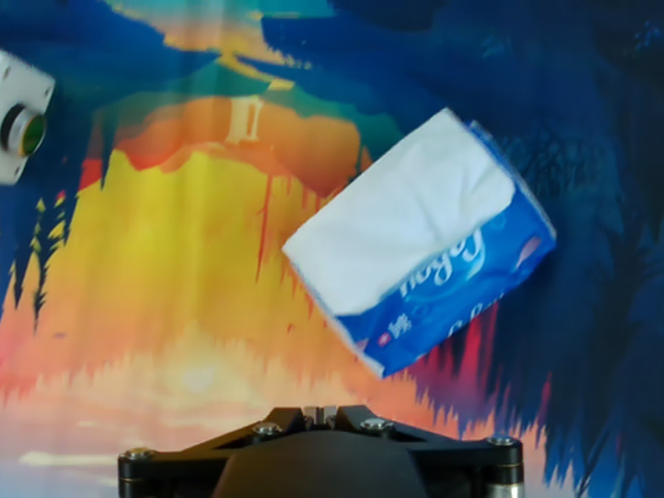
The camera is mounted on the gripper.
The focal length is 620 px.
1. How far away from the viewer does pixel (79, 121) sit?
a: 40.3cm
b: 19.6cm
a
2. Find the depth of pixel (152, 314).
a: 69.8cm
b: 41.4cm
b
3. Between pixel (87, 145) and pixel (79, 121), how far is it?
a: 10.5cm
b: 3.1cm
c: 1.6cm
d: 5.7cm
c
4. Range to pixel (72, 197)?
a: 40.7cm
b: 400.9cm
c: 87.2cm
d: 187.0cm
a
5. Guess how far pixel (634, 29) is from the lens.
a: 20.8cm
b: 41.9cm
b
6. How far does pixel (87, 145) lie from the point of view of this shot?
a: 84.7cm
b: 122.5cm
c: 58.6cm
d: 40.5cm
d
7. What's the camera depth reading for pixel (476, 240)?
a: 17.0cm
b: 37.2cm
b
